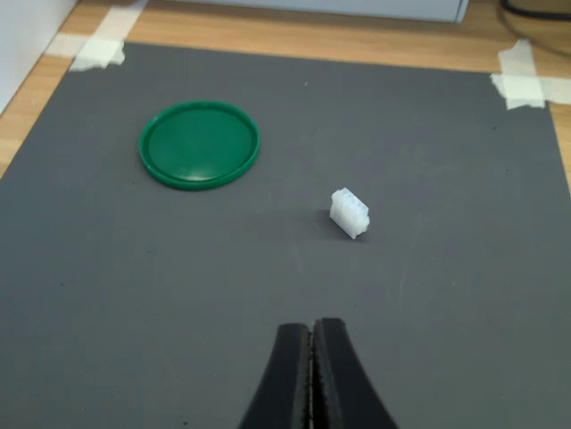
The dark mat is how far from the camera, in centimeters? Answer: Looks like 33.1 centimeters.
Can I get the width of the white terminal, in centimeters? Answer: About 3.2 centimeters across.
The green lid located at column 198, row 144 is how far from the white terminal located at column 350, row 214, in centimeters? Answer: I'd say 13.0 centimeters.
Measure the width of the green lid from the image. Answer in centimeters. Answer: Roughly 8.8 centimeters.
